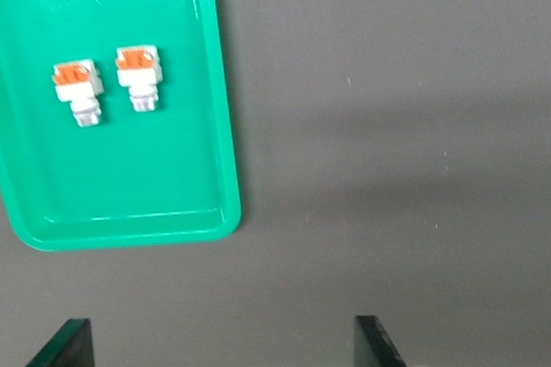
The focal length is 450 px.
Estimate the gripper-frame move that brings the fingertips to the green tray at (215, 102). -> 1.1 in to the left; 4.4 in up; 11.6 in forward
